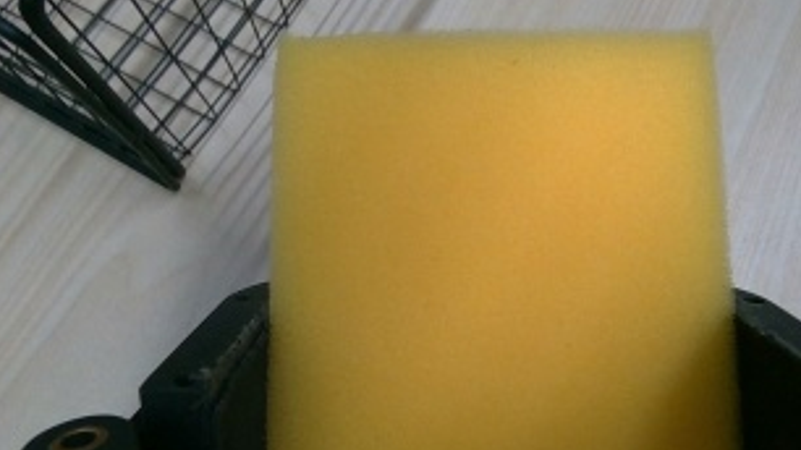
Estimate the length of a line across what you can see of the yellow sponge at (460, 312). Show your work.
Physical size ≈ 6.7 cm
Edges: (273, 312), (729, 312)
Size in the image = 729 − 273 = 456 px
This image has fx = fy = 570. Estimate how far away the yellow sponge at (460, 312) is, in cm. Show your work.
Depth = focal length × physical size / size in the image = 570 × 6.7 / 456 = 8.4 cm
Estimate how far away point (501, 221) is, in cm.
8.2
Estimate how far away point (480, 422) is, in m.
0.08
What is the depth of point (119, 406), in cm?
16.1
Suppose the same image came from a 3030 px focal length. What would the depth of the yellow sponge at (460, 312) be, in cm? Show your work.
Depth = focal length × physical size / size in the image = 3030 × 6.7 / 456 = 44.5 cm
